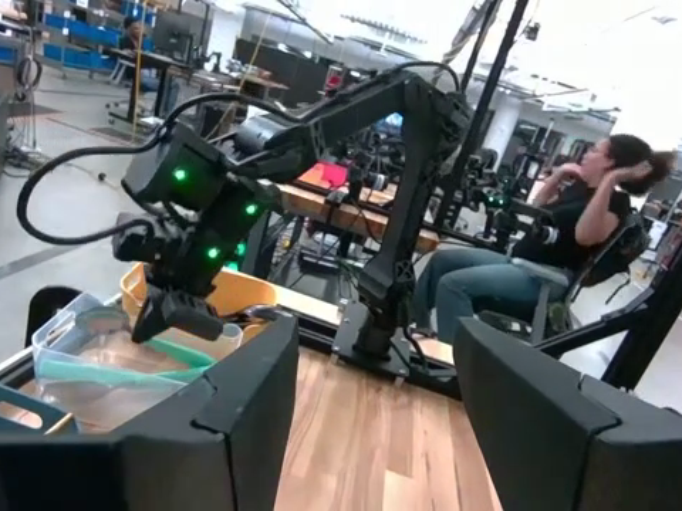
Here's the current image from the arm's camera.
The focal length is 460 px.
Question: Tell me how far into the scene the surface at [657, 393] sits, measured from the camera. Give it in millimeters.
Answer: It's about 3110 millimeters away.

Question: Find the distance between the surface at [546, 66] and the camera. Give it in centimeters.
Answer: Its depth is about 480.4 centimeters.

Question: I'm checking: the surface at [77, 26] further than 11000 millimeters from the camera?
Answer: no

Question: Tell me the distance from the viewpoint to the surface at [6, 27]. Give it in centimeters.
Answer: Somewhere near 352.3 centimeters.

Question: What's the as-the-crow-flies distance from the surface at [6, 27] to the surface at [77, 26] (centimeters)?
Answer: roughly 207.4 centimeters

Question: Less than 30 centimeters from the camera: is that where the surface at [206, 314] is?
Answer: no

